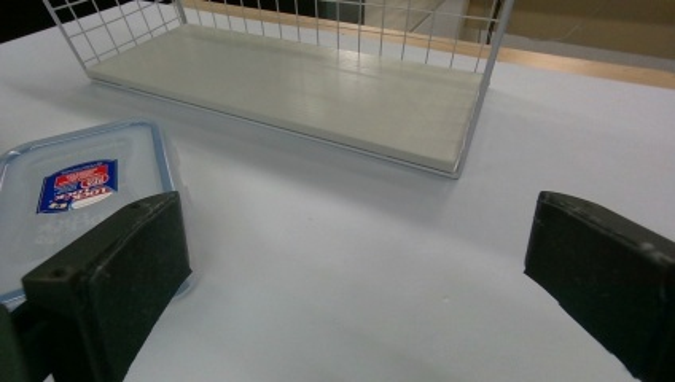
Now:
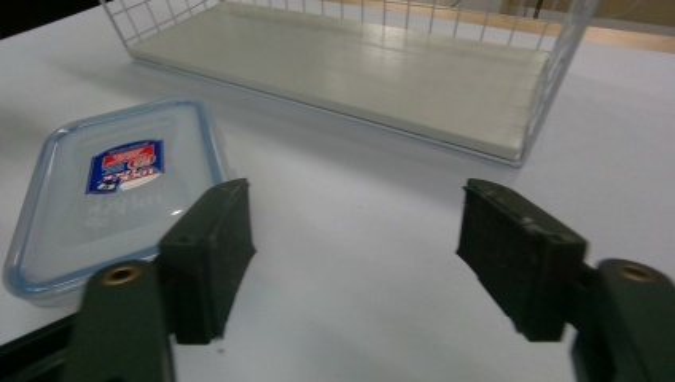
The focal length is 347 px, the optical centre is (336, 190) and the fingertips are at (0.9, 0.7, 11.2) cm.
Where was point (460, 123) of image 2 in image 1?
[404, 139]
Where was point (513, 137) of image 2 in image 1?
[448, 151]
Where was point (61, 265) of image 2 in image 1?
[8, 282]
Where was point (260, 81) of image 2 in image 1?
[218, 102]
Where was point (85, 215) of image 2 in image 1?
[35, 233]
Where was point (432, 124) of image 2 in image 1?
[378, 141]
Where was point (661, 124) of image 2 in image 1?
[577, 139]
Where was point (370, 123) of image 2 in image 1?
[322, 140]
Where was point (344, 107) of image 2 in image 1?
[297, 126]
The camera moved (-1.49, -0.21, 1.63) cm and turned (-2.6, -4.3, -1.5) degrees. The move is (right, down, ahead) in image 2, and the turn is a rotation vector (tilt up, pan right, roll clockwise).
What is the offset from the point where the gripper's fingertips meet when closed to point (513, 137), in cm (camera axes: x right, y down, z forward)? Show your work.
In image 1: (448, 151)
Lens distortion: small
Corrected for the turn = (448, 151) rotated by (2.6, 4.3, 1.5) degrees = (480, 137)
Disparity in x = 480 - 513 = -33 px
Pixels from centre = 480 - 336 = 144 px
Depth = (focal length * move right - pixels from centre * move ahead) / disparity = (347 * (-1.49) - 144 * 1.63) / (-33) = (-517.03 - 234.72) / (-33) = -751.75 / (-33) = 22.8 cm
Right of the camera = (x - centre x) * depth / focal length = (513 - 336) * 22.8 / 347 = 11.6 cm
Down from the camera = (y - centre y) * depth / focal length = (137 - 190) * 22.8 / 347 = -3.5 cm
Offset = (right, down, depth) - fingertips = (11.6, -3.5, 22.8) - (0.9, 0.7, 11.2) = (10.7, -4.2, 11.6) cm
Between the fingers? no
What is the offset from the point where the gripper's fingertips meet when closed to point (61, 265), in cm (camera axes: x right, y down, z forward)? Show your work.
In image 1: (8, 282)
Lens distortion: small
Corrected for the turn = (8, 282) rotated by (2.6, 4.3, 1.5) degrees = (55, 252)
Disparity in y = 252 - 265 = -13 px
Pixels from centre = 252 - 190 = 62 px
Depth = (focal length * move down - pixels from centre * move ahead) / disparity = (347 * (-0.21) - 62 * 1.63) / (-13) = (-72.87 - 101.06) / (-13) = -173.93 / (-13) = 13.4 cm
Right of the camera: about -10.8 cm
Down from the camera: about 2.9 cm
Offset = (right, down, depth) - fingertips = (-10.8, 2.9, 13.4) - (0.9, 0.7, 11.2) = (-11.7, 2.2, 2.2) cm
Between the fingers? no
